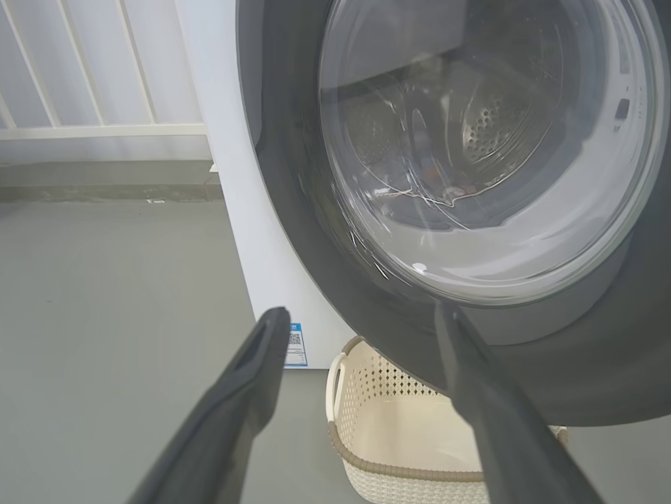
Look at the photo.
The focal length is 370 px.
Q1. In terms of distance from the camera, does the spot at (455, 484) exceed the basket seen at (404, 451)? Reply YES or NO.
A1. NO

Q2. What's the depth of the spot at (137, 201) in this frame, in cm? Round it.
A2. Somewhere near 123 cm.

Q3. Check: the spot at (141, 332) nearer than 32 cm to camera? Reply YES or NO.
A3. NO

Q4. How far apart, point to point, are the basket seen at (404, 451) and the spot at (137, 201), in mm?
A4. That's roughly 1119 mm.

